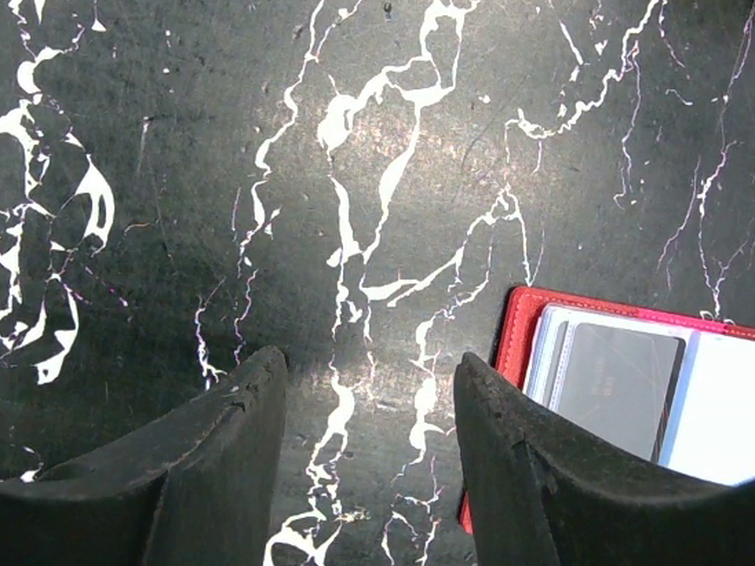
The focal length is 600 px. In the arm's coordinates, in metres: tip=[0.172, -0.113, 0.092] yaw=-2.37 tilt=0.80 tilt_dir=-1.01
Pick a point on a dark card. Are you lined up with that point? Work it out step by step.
Dark card: at (616, 384)
Spot straight below the gripper: (325, 319)
Offset right in the image ≈ 0.116 m
Offset up in the image ≈ -0.027 m
Image right, in the arm's axes = (cos(yaw), sin(yaw)) = (cos(-2.37), sin(-2.37)) = (-0.717, -0.697)
Image up, in the arm's axes = (-sin(yaw), cos(yaw)) = (0.697, -0.717)
Move = offset right × image right + offset up × image up = 0.116 × (-0.717, -0.697) + (-0.027) × (0.697, -0.717) = (-0.102, -0.061) m
New position = tip + move = (0.172, -0.113) + (-0.102, -0.061) = (0.070, -0.174) m
Length of the move = √((-0.102)² + (-0.061)²) = 0.119 m
Lined up (within 0.02 m)? 0.119 ≥ 0.02, so no
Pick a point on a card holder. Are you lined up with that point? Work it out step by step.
Card holder: at (515, 336)
Spot straight below the gripper: (325, 319)
Offset right in the image ≈ 0.076 m
Offset up in the image ≈ -0.008 m
Image right, in the arm's axes = (cos(yaw), sin(yaw)) = (cos(-2.37), sin(-2.37)) = (-0.717, -0.697)
Image up, in the arm's axes = (-sin(yaw), cos(yaw)) = (0.697, -0.717)
Move = offset right × image right + offset up × image up = 0.076 × (-0.717, -0.697) + (-0.008) × (0.697, -0.717) = (-0.060, -0.047) m
New position = tip + move = (0.172, -0.113) + (-0.060, -0.047) = (0.112, -0.160) m
Length of the move = √((-0.060)² + (-0.047)²) = 0.076 m
Lined up (within 0.02 m)? 0.076 ≥ 0.02, so no
